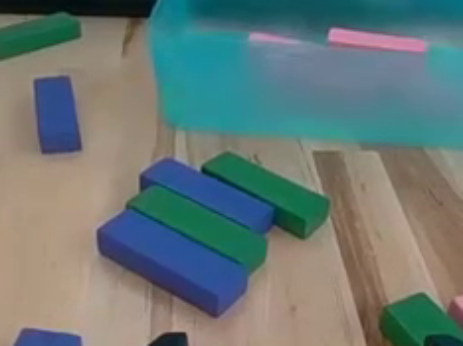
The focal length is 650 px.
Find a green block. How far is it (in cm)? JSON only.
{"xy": [299, 206], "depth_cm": 34.7}
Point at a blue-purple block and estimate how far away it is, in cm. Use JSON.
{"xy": [181, 178], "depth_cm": 35.6}
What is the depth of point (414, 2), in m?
0.529
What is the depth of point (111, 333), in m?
0.288
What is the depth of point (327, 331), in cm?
29.8
